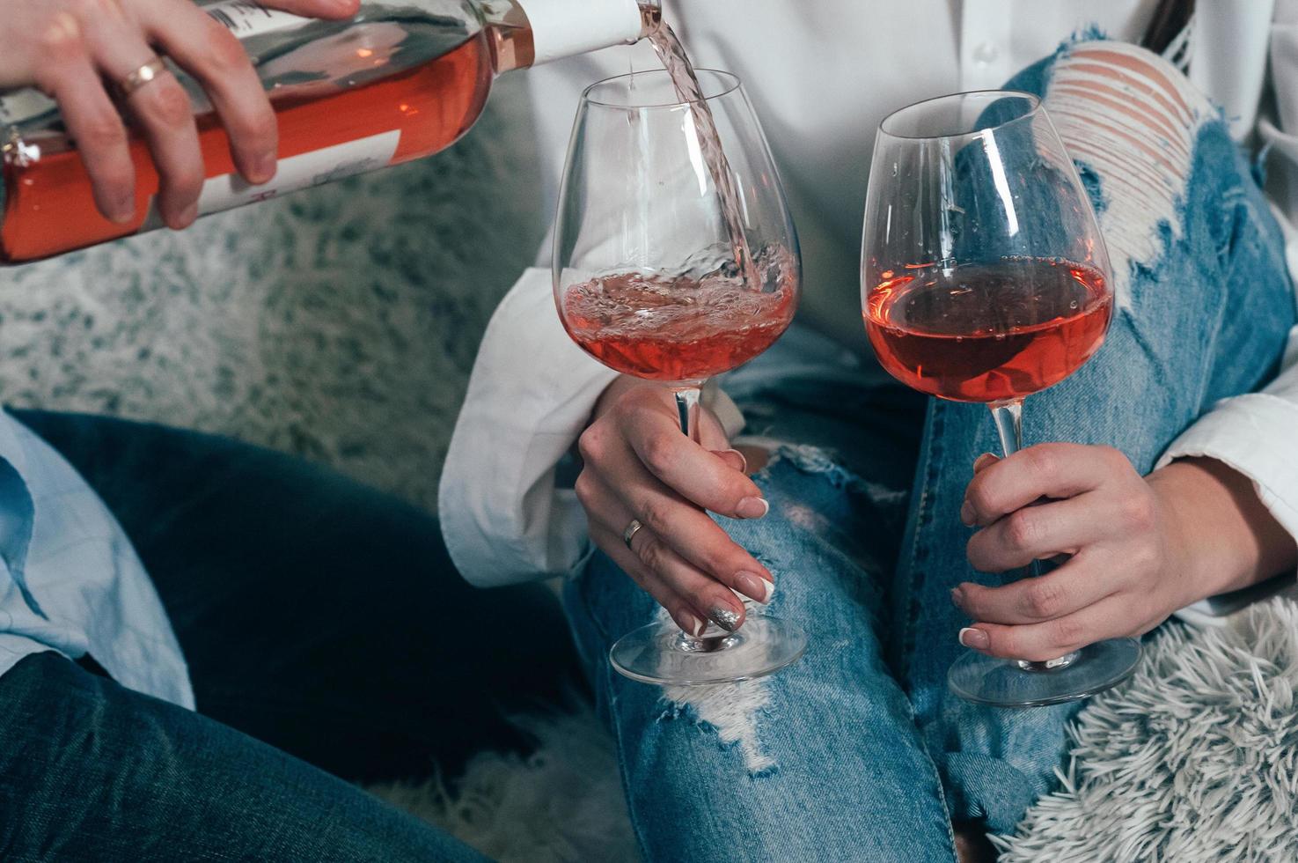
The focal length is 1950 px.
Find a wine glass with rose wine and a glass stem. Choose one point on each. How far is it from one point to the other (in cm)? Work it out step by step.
Wine glass with rose wine: at (679, 291), depth ≈ 71.2 cm
Glass stem: at (1011, 446), depth ≈ 70.1 cm
Difference in the image plane ≈ 13.2 cm
Depth difference = 71.2 − 70.1 = 1.1 cm
Total distance = √(difference in the image plane² + depth difference²) = √(13.2² + 1.1²) = 13.2 cm
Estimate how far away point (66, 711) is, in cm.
74.2
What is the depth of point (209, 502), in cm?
104.8
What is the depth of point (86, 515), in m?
0.881
